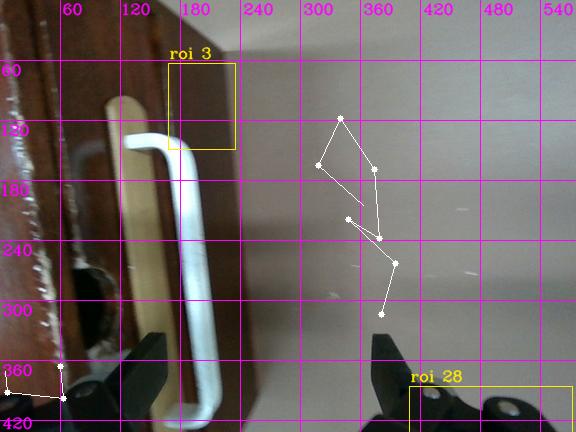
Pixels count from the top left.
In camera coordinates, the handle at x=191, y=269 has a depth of 185 millimeters.
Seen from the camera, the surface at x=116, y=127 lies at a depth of 176 millimeters.
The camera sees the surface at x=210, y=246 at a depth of 275 millimeters.
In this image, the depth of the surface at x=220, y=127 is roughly 307 millimeters.
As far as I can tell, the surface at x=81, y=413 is 100 millimeters from the camera.
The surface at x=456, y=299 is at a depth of 304 millimeters.
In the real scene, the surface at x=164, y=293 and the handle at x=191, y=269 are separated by 36 millimeters, point to point.
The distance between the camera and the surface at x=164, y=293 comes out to 208 millimeters.
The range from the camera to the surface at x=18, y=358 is 145 millimeters.
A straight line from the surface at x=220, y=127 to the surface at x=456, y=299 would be 257 millimeters long.
